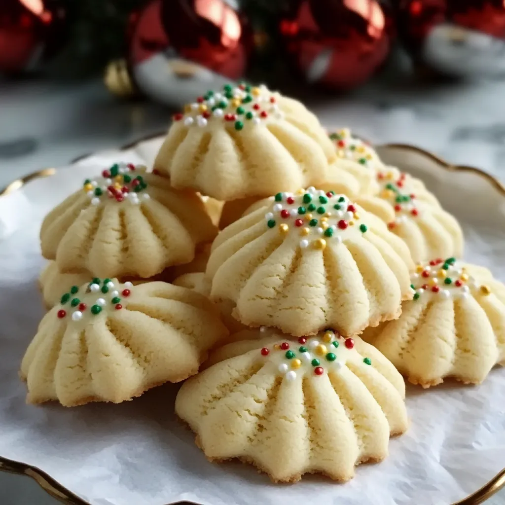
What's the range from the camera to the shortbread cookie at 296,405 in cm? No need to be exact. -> 22 cm
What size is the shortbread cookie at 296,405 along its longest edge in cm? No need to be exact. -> 5 cm
